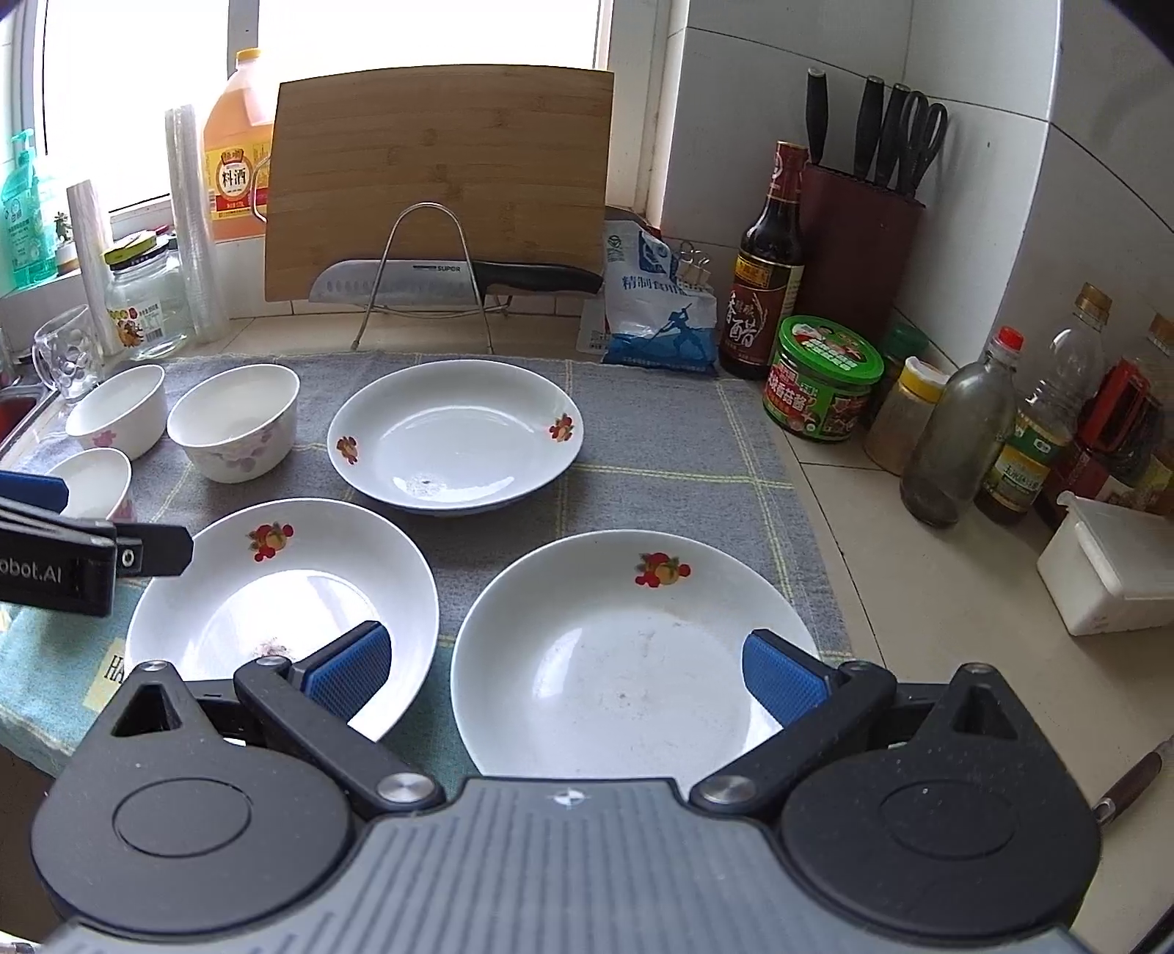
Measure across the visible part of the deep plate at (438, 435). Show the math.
Actual span: about 18.2 cm
Opposite edges: (327, 436), (582, 436)
Span in the image = 582 - 327 = 255 px
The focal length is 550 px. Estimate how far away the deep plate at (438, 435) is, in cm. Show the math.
Depth = focal length * actual span / span in the image = 550 * 18.2 / 255 = 39.3 cm
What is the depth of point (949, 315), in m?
0.397
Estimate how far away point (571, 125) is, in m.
0.449
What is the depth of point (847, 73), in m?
0.394
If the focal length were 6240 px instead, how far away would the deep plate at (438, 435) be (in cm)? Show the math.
Depth = focal length * actual span / span in the image = 6240 * 18.2 / 255 = 445.4 cm
